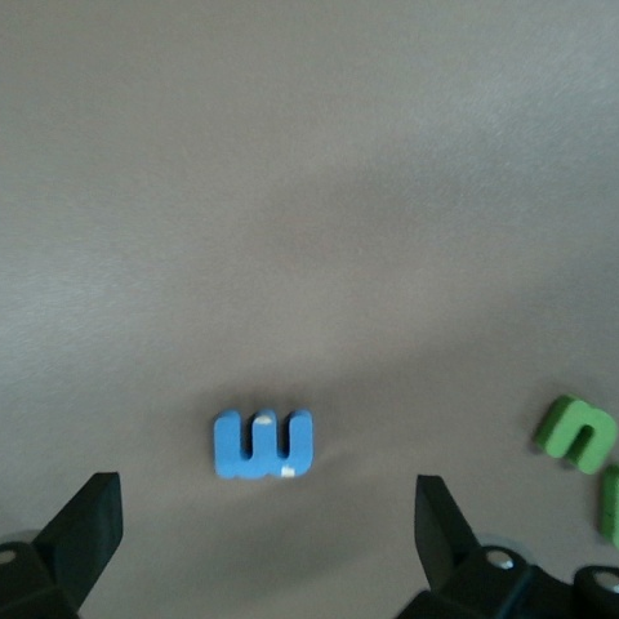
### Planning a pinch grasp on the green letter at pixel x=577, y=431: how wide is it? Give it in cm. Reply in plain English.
About 2.5 cm.

